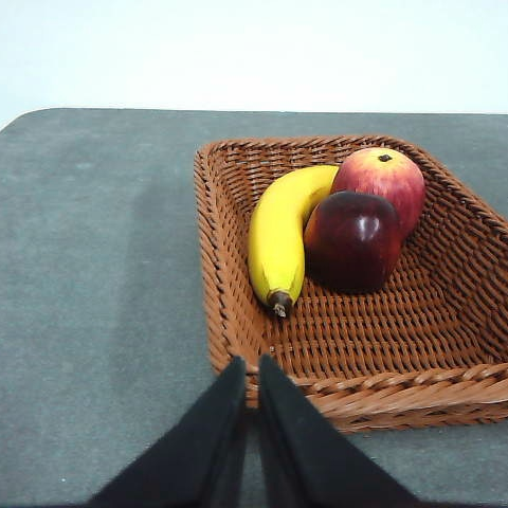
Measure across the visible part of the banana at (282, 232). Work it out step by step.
Physical span ≈ 3.9 cm
Edge pixels: (250, 223), (302, 239)
Apparent span = sqrt((302 - 250)^2 + (239 - 223)^2) = 54 px
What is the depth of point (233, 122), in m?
0.679
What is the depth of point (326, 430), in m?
0.085
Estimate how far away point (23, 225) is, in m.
0.422
